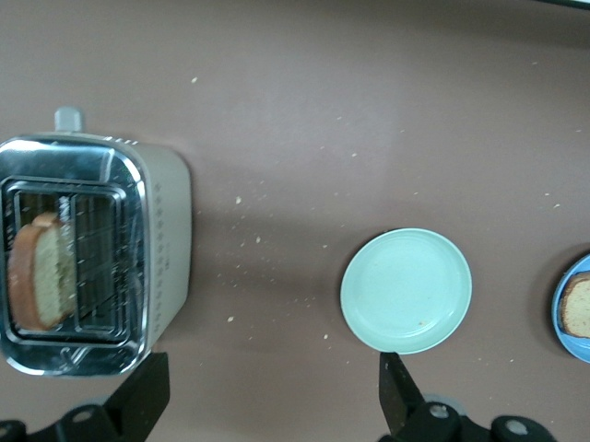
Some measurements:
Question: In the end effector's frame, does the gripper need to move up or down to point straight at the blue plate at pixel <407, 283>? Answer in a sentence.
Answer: For pointing at the blue plate at pixel <407, 283>, the required vertical shift in the gripper frame is down.

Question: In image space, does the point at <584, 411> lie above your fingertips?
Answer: No.

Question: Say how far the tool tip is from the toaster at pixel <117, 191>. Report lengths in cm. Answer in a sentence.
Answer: The straight-line distance between the gripper tips and the toaster is 25.4 centimeters.

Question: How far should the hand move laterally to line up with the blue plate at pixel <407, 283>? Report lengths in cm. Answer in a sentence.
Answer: The arm's lateral step to align the jaws with the blue plate at pixel <407, 283> is 17.8 centimeters to the right.

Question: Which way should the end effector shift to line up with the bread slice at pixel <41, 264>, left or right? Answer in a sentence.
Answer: In this image, the bread slice at pixel <41, 264> sits on the gripper's left.

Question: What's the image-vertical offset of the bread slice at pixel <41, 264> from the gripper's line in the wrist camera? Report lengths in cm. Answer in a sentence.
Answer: The tool-frame vertical offset from the gripper line to the bread slice at pixel <41, 264> comes out to 1.3 centimeters up.

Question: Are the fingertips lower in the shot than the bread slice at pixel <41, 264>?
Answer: Yes.

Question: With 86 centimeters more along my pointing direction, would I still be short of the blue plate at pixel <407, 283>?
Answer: No.

